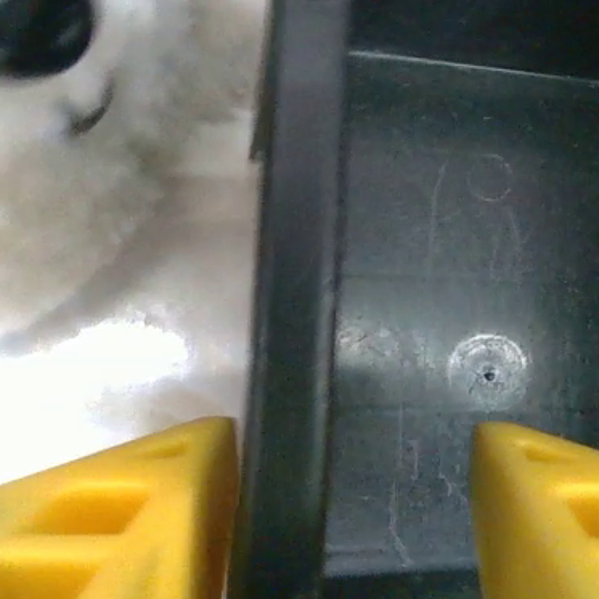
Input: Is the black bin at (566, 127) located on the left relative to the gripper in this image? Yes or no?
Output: No.
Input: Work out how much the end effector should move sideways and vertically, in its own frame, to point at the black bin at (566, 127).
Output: It's 0.055 metres to the right and 0.021 metres up in the gripper's frame.
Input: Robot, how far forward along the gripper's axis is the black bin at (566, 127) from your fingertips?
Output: The black bin at (566, 127) is 0.092 metres ahead.
